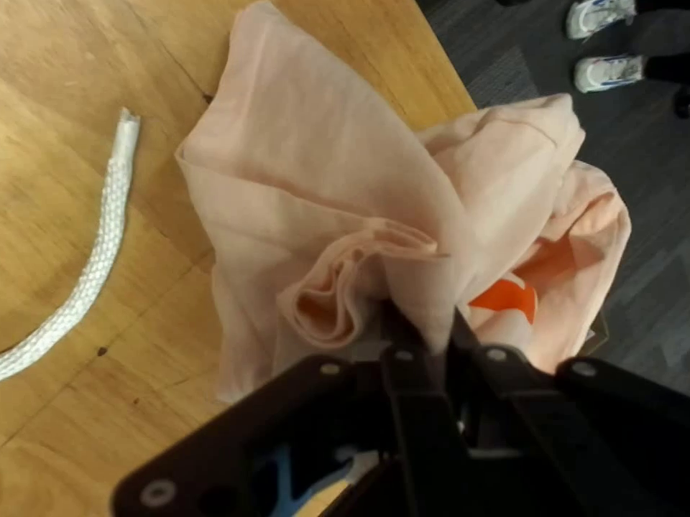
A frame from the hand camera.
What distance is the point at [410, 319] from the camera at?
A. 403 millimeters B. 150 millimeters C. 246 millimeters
B
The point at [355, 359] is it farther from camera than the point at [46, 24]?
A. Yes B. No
B
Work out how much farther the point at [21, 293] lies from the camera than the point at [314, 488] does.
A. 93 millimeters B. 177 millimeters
B
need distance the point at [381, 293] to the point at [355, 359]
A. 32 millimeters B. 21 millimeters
B
